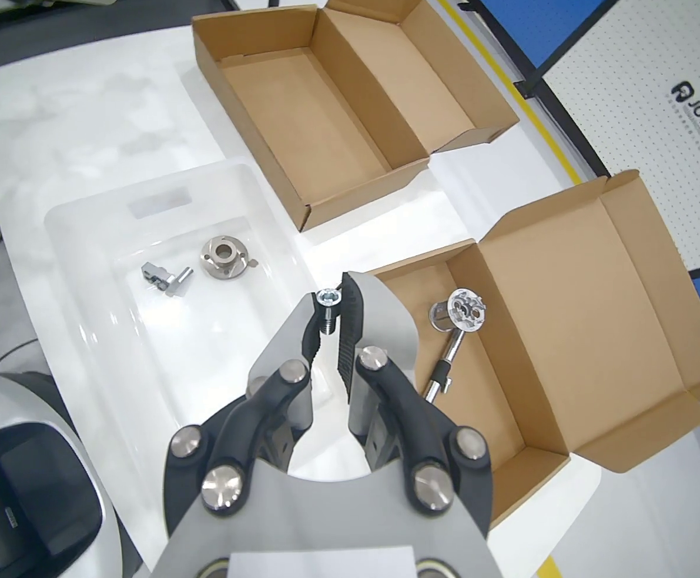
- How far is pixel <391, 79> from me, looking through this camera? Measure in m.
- 0.445 m
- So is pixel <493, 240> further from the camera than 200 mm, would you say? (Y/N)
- Y
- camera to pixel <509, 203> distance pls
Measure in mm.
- 1387 mm
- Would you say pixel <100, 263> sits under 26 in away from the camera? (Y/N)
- Y
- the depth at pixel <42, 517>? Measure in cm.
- 44.6 cm
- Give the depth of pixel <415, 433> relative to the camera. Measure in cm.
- 6.9 cm
